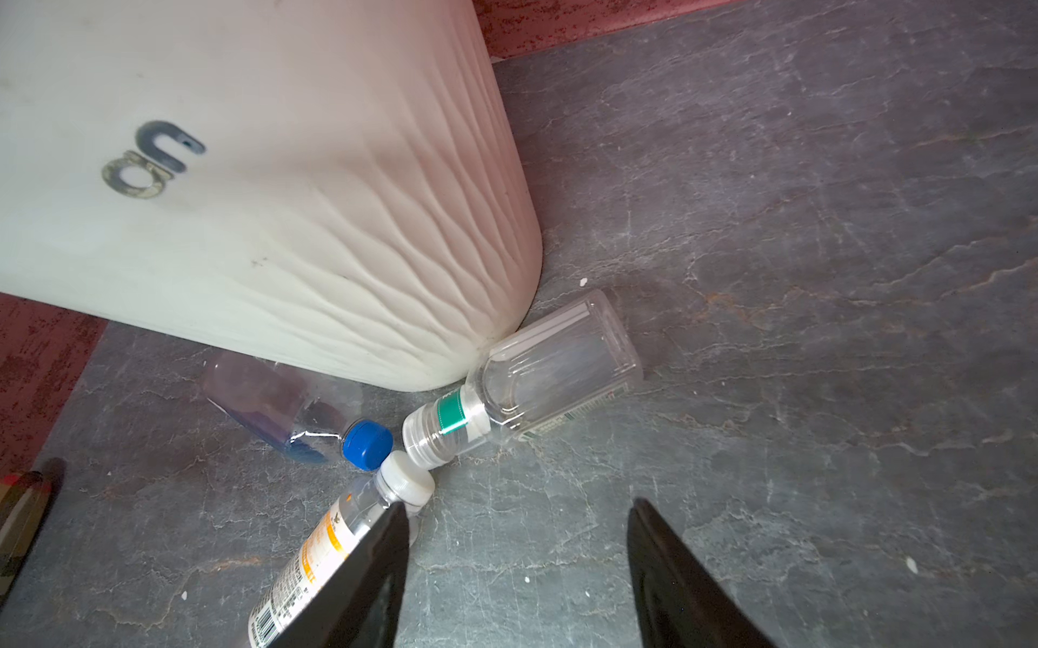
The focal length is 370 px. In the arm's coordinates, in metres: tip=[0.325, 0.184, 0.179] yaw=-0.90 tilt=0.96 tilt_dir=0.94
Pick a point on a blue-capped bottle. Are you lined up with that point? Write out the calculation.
Blue-capped bottle: pixel (293, 406)
Spot straight below the gripper: (600, 506)
Gap right in the picture ≈ -0.205 m
Gap up in the picture ≈ 0.064 m
Picture right, in the arm's axes = (cos(yaw), sin(yaw)) = (cos(-0.90), sin(-0.90)) = (0.622, -0.783)
Picture up, in the arm's axes = (-sin(yaw), cos(yaw)) = (0.783, 0.622)
Move = gap right * picture right + gap up * picture up = -0.205 * (0.622, -0.783) + 0.064 * (0.783, 0.622) = (-0.077, 0.200) m
New position = tip + move = (0.325, 0.184) + (-0.077, 0.200) = (0.248, 0.384) m
Distance to move = sqrt((-0.077)^2 + 0.200^2) = 0.214 m
Lined up (within 0.02 m)? 0.214 >= 0.02, so no
